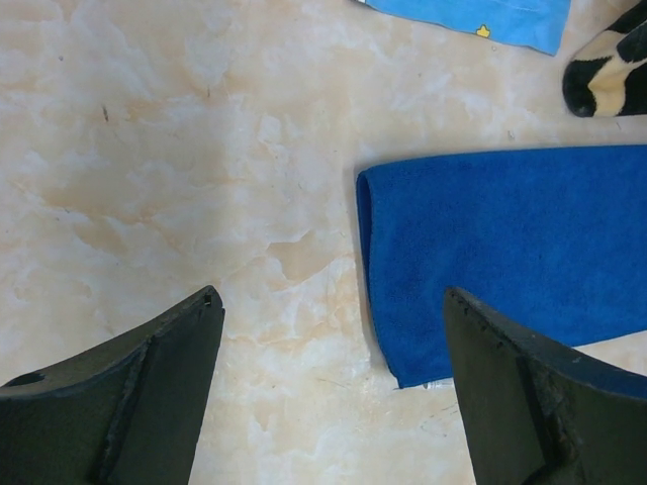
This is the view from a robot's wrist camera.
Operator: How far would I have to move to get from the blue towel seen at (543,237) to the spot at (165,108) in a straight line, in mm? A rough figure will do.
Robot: Approx. 271 millimetres
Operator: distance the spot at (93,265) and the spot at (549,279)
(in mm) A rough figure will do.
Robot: Approx. 304 millimetres
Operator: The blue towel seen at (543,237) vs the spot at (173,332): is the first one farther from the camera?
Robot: Yep
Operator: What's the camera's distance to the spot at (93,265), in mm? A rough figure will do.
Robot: Approx. 239 millimetres
